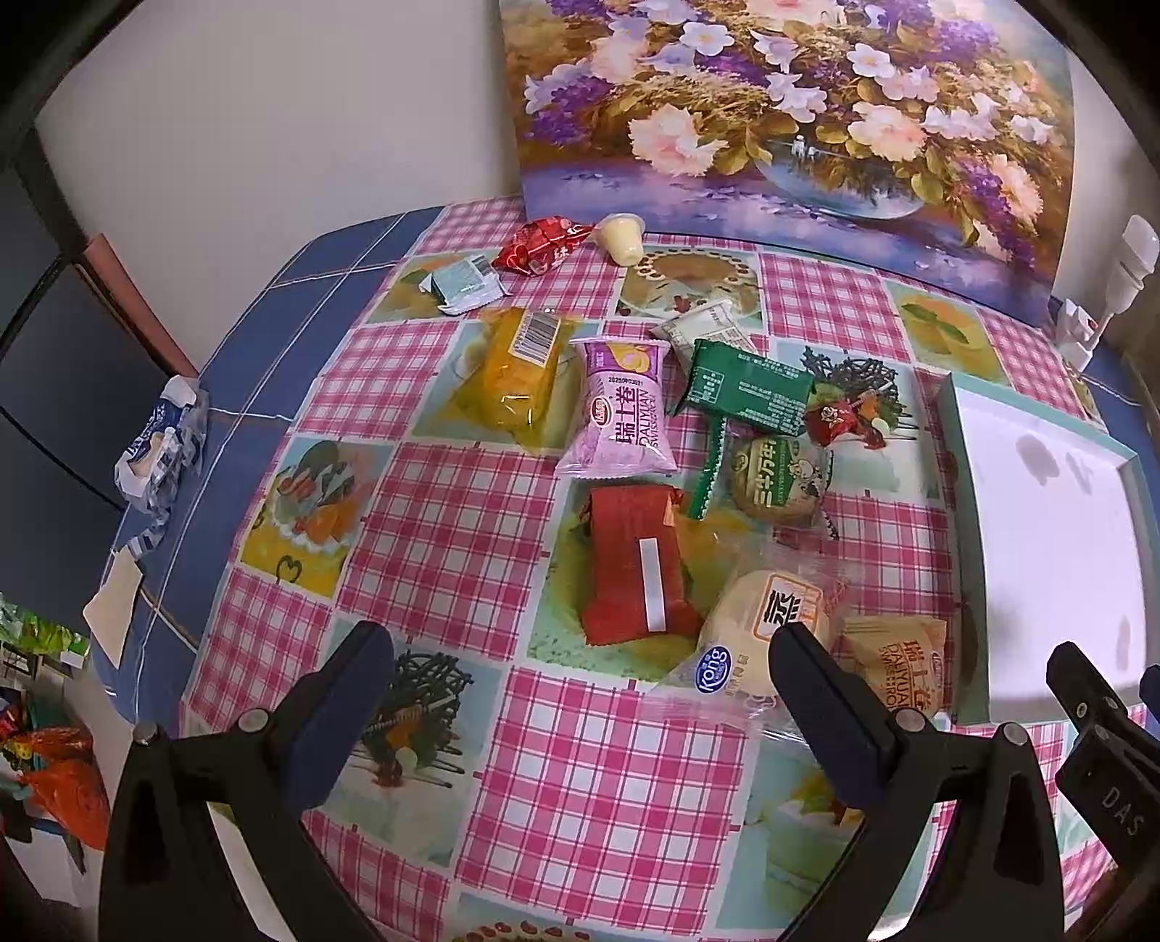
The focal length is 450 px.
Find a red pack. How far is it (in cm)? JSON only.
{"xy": [639, 573], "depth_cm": 20.1}
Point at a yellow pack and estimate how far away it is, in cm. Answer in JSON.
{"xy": [515, 377], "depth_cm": 25.2}
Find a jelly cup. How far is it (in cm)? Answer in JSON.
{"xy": [622, 236], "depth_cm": 32.9}
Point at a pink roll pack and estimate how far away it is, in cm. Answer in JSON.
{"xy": [620, 414], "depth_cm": 23.2}
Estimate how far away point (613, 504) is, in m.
0.219
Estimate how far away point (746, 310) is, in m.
0.304
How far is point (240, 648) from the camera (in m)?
0.237
